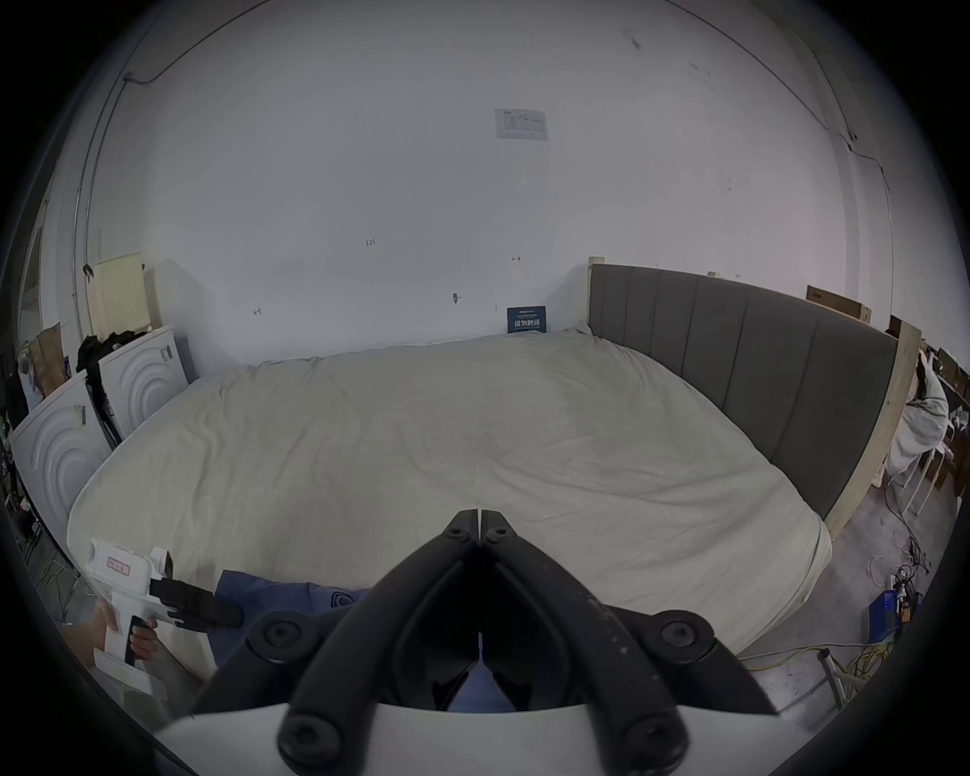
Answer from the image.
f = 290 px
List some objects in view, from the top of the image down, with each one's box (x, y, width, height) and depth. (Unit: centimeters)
- dark blue box: [507, 306, 40, 27]; 124.4 cm
- white cloth: [68, 331, 763, 320]; 45.8 cm

